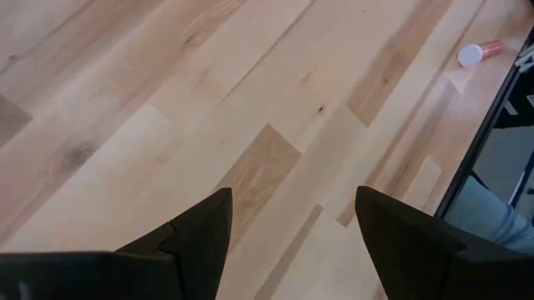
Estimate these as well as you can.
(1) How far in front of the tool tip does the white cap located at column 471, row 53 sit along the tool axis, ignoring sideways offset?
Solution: 27.3 cm
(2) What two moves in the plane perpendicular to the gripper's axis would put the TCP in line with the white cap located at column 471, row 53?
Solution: 25.0 cm right, then 5.8 cm up
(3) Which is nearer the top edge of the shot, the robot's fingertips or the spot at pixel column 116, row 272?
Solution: the robot's fingertips
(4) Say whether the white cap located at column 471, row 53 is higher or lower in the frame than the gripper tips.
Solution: higher
